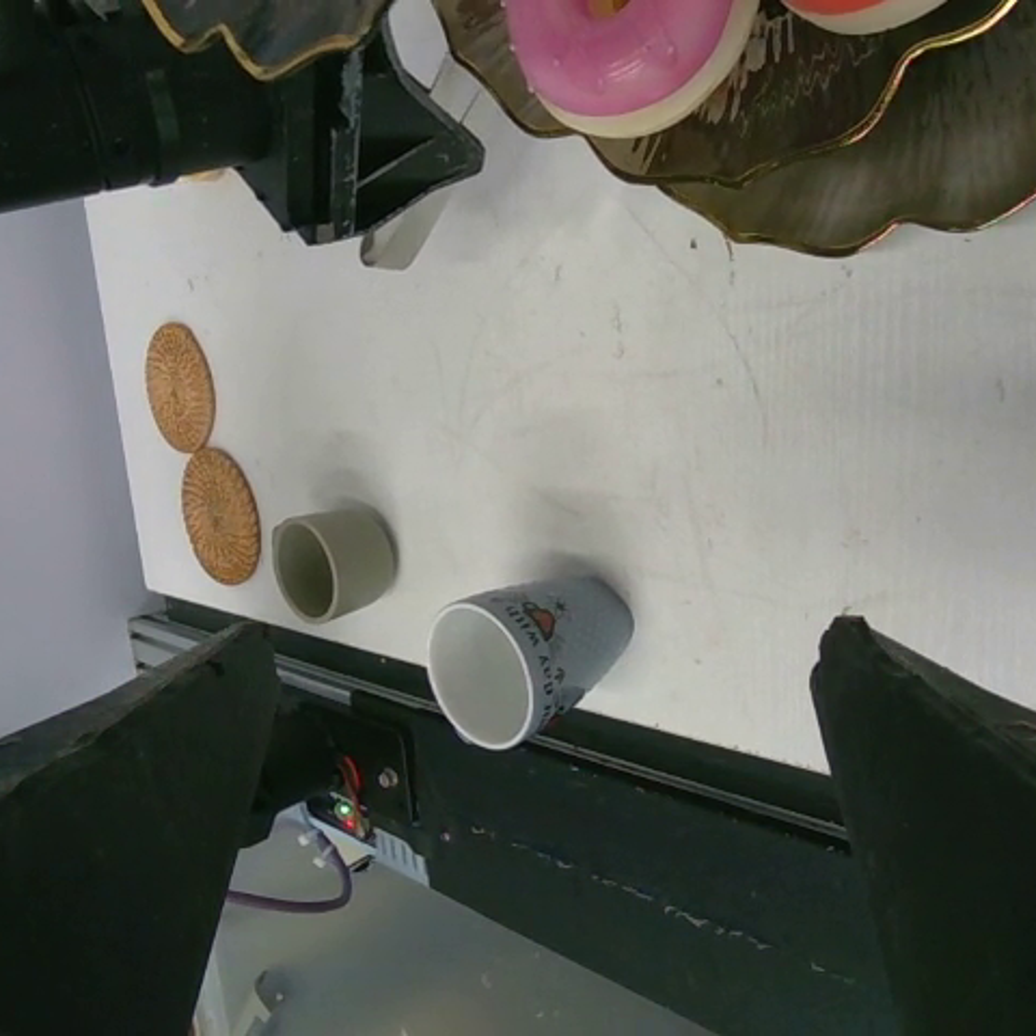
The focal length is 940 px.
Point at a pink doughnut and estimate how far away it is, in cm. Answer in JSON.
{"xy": [622, 59], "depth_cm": 23.2}
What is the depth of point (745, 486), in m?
0.408
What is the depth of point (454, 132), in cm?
37.3
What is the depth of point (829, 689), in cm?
14.1
